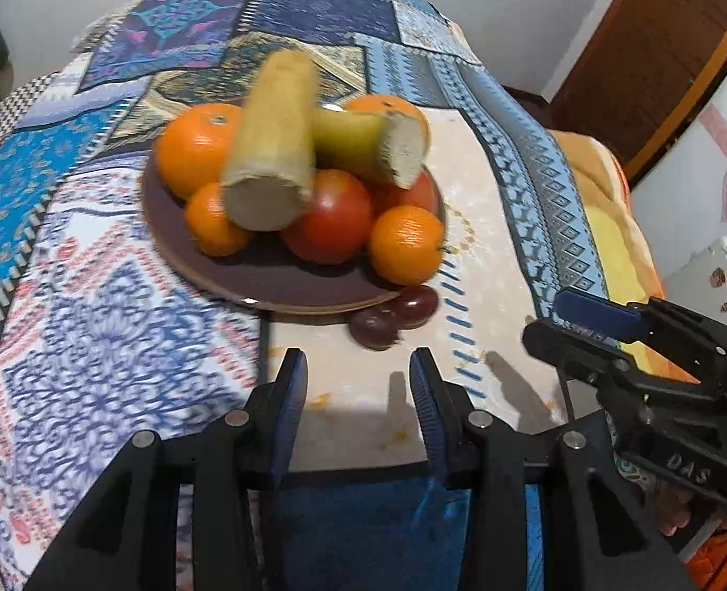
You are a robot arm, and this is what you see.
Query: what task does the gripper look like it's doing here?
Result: It looks like the gripper is reaching for the dark red, grape-like fruits at the edge of the plate.
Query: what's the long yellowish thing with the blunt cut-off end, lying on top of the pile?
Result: It looks like a banana, possibly a fake one.
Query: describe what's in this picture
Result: A black two-finger gripper is over a patchwork cloth, facing a dark plate piled with orange, red and yellow fruit, with two dark red fruits by its edge and a second black gripper-like device at the right.
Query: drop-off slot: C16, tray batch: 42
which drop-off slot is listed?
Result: The drop-off slot is C16.
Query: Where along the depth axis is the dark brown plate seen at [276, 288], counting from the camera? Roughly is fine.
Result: From the lens, the dark brown plate seen at [276, 288] is about 0.14 m away.
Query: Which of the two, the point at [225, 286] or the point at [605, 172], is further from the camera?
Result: In terms of distance to the camera, between the point at [225, 286] and the point at [605, 172] the larger belongs to the point at [605, 172].
